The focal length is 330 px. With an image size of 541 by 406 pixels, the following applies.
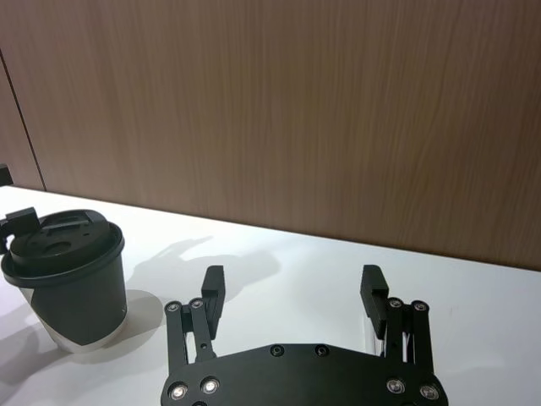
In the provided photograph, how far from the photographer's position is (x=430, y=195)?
0.394 m

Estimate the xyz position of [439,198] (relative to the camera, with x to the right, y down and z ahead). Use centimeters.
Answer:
(19.8, -0.6, 39.2)

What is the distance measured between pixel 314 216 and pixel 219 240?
0.446 feet

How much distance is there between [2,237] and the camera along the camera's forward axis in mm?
252

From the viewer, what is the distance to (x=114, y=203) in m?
0.573

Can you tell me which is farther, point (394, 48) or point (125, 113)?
point (125, 113)

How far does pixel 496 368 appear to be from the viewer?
0.279 m

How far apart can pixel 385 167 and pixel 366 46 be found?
13.7cm

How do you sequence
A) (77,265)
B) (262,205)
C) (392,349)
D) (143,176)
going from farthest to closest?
(143,176) > (262,205) > (77,265) > (392,349)

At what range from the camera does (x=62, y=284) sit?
244 millimetres

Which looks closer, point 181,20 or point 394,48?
point 394,48

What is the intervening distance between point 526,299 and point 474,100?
21.8cm

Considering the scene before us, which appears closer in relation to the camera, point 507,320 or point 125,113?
point 507,320

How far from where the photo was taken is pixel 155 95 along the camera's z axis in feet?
1.497

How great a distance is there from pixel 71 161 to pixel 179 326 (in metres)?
0.534

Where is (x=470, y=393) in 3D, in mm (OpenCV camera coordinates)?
(157, 151, 260)

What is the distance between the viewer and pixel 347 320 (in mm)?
328

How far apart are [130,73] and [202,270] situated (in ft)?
0.943

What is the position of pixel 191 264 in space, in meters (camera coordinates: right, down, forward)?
(-0.100, 0.076, 0.411)

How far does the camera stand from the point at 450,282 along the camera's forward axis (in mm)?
374

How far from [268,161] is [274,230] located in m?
0.103

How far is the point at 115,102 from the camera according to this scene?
48.3cm

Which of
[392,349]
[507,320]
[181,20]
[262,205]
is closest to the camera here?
[392,349]
